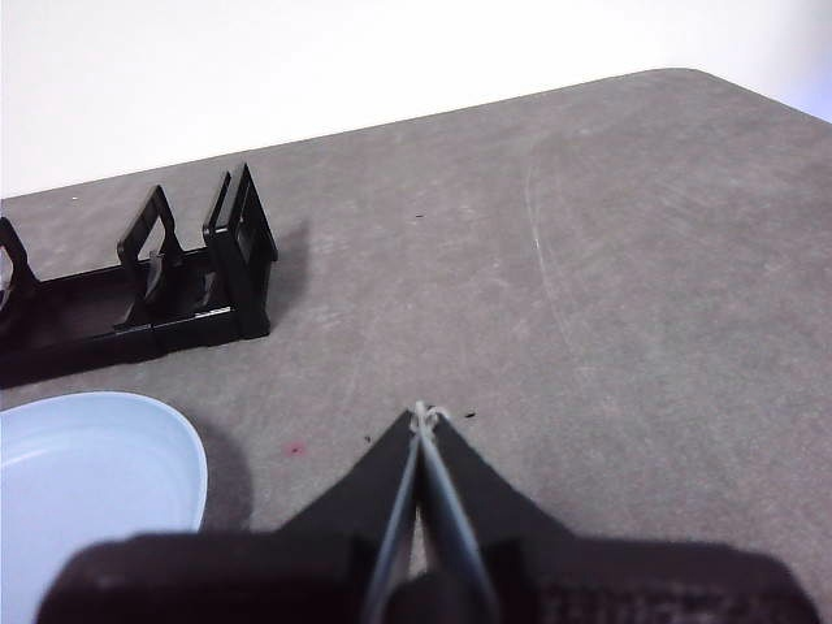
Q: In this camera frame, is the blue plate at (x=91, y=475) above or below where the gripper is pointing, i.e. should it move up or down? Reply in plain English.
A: It has to go down to point at the blue plate at (x=91, y=475).
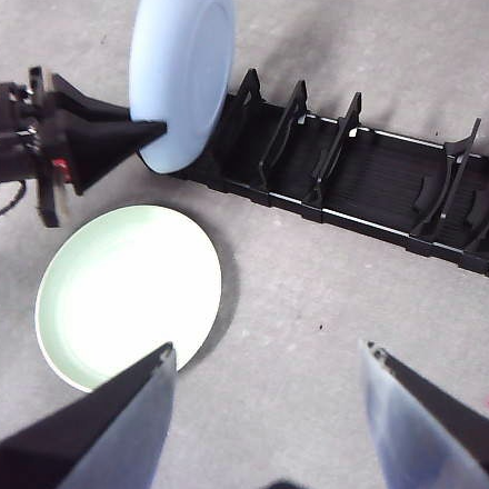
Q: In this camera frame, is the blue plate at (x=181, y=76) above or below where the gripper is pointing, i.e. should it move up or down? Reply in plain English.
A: It has to go up to point at the blue plate at (x=181, y=76).
